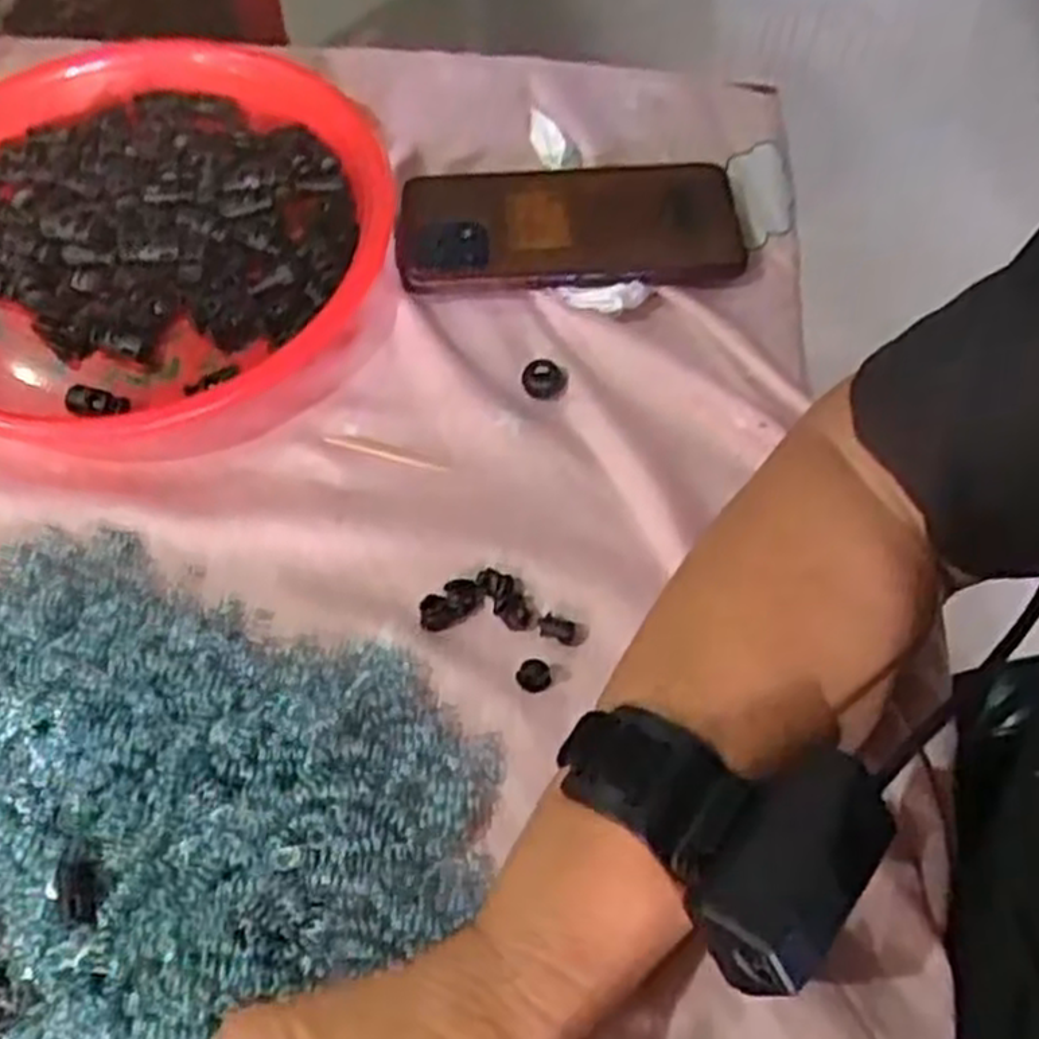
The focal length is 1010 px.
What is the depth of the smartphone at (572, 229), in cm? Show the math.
Opposite edges: (394, 233), (742, 227)
Actual size across the view ≈ 17.3 cm
Apparent size = √((742 - 394)² + (233 - 227)²) = 348 px
Distance from the camera = focal length × actual size / apparent size = 1010 × 17.3 / 348 = 50.2 cm
